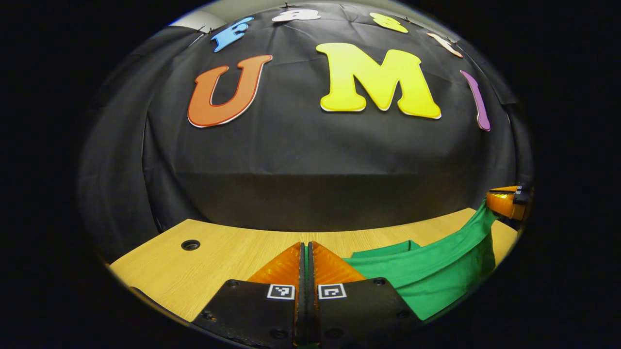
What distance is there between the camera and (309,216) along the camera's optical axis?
37.2 centimetres

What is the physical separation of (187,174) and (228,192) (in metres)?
0.160

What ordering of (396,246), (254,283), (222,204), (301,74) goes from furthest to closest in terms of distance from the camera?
(222,204), (301,74), (396,246), (254,283)

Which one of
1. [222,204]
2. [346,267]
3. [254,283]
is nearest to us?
[254,283]

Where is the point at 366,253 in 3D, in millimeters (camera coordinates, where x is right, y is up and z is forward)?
(116, -170, 266)

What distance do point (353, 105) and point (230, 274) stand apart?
0.469m

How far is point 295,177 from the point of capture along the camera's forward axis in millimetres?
346

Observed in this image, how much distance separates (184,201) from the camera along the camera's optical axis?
389 mm

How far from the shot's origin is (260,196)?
366 mm

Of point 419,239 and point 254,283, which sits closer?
point 254,283

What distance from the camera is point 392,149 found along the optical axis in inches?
12.45

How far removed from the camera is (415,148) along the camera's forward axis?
1.013 feet

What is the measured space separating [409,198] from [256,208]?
399mm

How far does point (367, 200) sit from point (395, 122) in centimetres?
22.7

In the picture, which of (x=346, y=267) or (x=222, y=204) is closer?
(x=346, y=267)

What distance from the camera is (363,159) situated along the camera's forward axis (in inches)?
12.88

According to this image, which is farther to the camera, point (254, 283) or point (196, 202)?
point (196, 202)

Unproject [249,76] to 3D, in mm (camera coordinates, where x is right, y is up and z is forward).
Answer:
(-174, 339, 335)

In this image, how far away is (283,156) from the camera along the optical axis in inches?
13.51

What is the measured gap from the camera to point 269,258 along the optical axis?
26.3cm

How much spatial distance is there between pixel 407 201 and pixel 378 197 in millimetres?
91

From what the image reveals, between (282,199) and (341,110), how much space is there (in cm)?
27.6

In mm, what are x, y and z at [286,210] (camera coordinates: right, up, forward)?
(-55, -88, 371)
